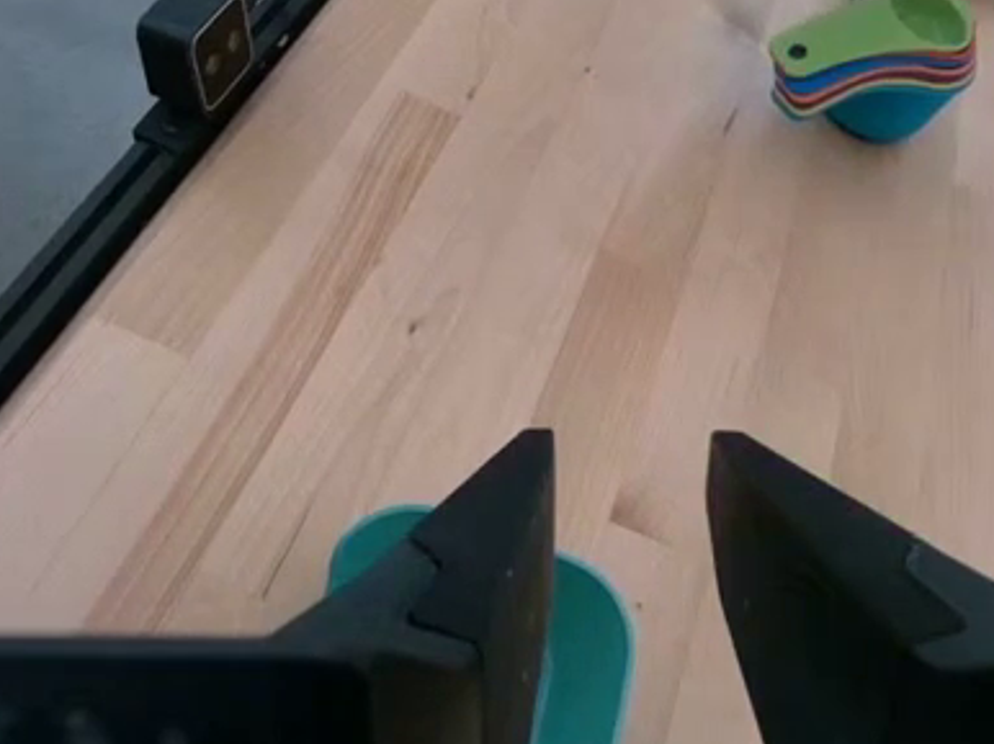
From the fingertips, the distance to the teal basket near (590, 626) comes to 21 cm.
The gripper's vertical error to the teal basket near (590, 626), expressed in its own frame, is 15 cm down.
